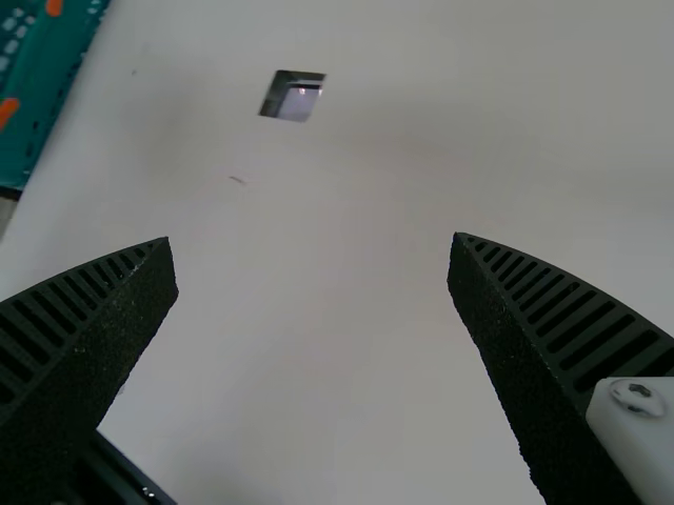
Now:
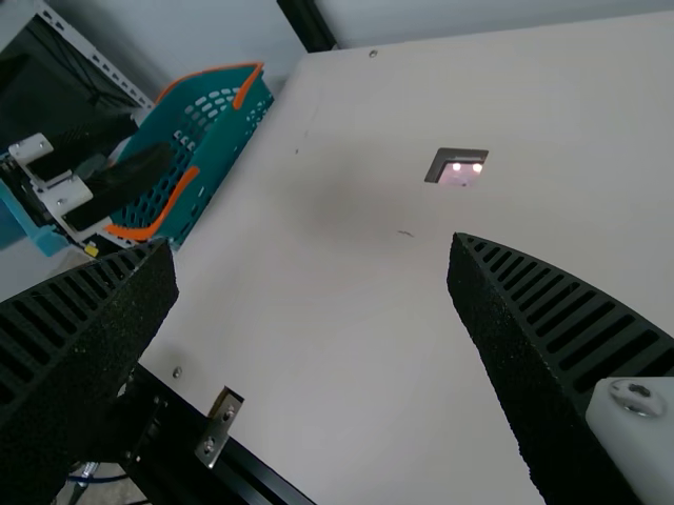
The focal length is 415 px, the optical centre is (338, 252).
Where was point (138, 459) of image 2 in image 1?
out of view
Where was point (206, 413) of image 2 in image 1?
hidden
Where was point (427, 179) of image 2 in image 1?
[262, 111]
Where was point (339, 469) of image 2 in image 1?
[172, 445]
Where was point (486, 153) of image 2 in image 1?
[323, 76]
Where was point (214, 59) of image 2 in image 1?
out of view
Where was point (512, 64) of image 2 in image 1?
out of view
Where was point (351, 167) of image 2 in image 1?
[188, 95]
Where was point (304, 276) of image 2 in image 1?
[141, 232]
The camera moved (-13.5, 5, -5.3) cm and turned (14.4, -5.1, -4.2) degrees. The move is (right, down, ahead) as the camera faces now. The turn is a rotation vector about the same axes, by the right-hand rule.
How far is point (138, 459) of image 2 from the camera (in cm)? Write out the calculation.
In image 1: out of view, so can't triangulate
Depth by eye ≈ 51.7 cm
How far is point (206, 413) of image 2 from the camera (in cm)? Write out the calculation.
In image 1: hidden, so can't triangulate
Depth by eye ≈ 48.4 cm
